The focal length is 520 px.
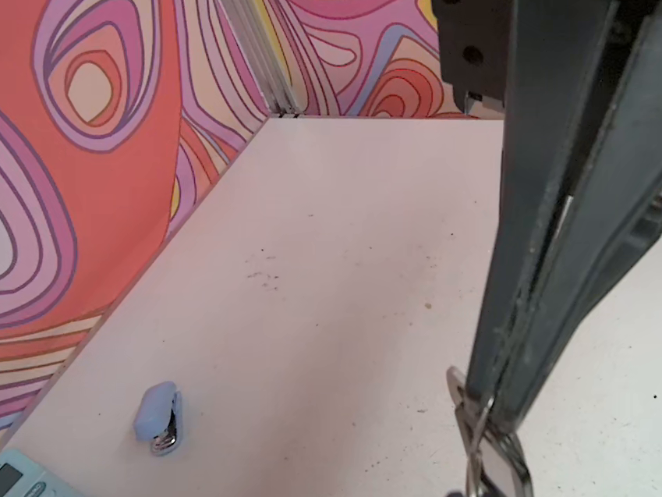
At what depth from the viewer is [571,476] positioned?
15.04 inches

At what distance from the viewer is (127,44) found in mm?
743

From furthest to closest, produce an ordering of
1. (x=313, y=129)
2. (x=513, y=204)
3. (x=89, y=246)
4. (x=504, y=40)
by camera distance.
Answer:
(x=313, y=129), (x=89, y=246), (x=504, y=40), (x=513, y=204)

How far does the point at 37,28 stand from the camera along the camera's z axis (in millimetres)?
661

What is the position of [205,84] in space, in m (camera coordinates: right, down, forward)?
(-0.171, -0.229, 0.847)

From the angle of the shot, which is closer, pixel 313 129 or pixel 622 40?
pixel 622 40

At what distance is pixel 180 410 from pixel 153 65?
43.6cm

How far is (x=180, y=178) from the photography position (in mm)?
825

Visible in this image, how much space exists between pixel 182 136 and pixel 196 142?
0.024 m

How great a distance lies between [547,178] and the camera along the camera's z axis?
0.093 m

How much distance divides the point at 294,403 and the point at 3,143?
0.396m

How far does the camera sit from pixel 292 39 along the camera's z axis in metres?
0.879

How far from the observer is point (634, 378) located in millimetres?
407

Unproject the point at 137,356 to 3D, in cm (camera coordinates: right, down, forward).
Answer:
(-19.6, 10.9, 65.0)

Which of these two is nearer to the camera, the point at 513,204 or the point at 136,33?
the point at 513,204

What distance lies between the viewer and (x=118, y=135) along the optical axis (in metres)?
0.744

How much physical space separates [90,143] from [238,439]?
1.282ft

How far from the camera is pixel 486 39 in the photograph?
12.8cm

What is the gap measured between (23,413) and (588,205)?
2.333 ft

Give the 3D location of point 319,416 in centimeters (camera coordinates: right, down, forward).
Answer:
(-0.4, 14.5, 51.1)

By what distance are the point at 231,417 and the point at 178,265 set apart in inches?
9.86

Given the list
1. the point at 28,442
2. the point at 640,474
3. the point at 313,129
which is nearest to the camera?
the point at 640,474
